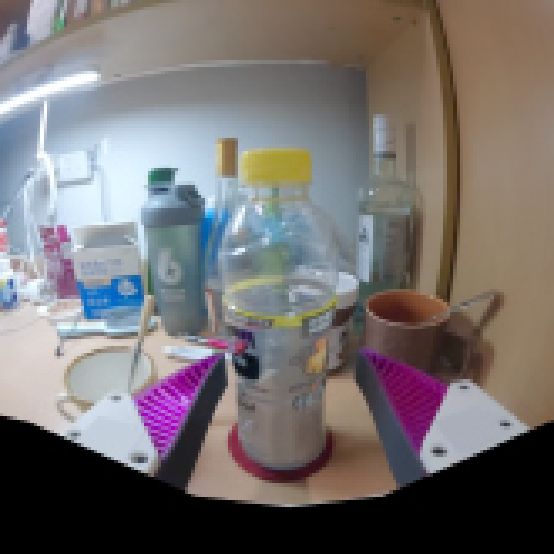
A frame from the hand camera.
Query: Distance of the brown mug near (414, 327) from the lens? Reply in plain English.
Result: The brown mug near (414, 327) sits about 0.258 m away.
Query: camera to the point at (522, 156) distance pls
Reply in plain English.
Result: It's about 0.181 m away.
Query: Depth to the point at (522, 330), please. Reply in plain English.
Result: Roughly 0.204 m.
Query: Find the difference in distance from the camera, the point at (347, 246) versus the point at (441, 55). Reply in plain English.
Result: Something like 0.492 m.
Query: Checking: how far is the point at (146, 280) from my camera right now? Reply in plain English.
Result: I'd estimate 0.507 m.
